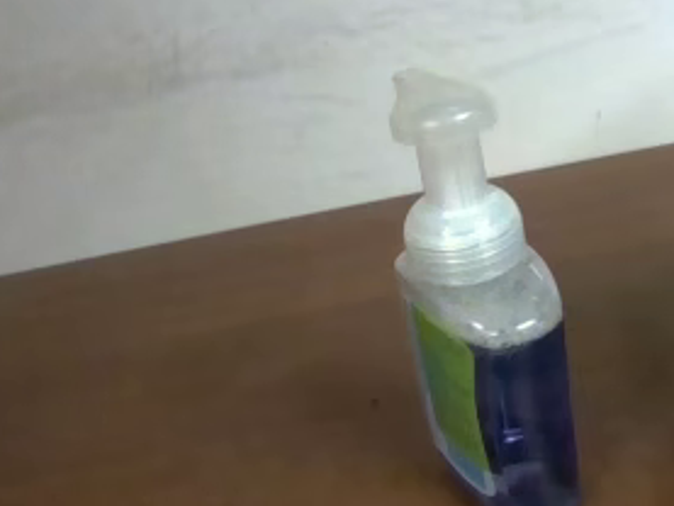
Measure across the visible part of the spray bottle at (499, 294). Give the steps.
Actual span: about 5.2 cm
Opposite edges: (408, 313), (554, 284)
Apparent span = sqrt((554 - 408)^2 + (313 - 284)^2) = 149 px
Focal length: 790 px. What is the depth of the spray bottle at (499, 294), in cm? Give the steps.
Depth = focal length * actual span / apparent span = 790 * 5.2 / 149 = 27.6 cm
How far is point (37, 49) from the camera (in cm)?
55.1
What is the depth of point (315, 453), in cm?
38.5
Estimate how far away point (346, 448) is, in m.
0.384
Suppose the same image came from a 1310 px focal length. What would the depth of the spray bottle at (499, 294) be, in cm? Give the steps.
Depth = focal length * actual span / apparent span = 1310 * 5.2 / 149 = 45.7 cm
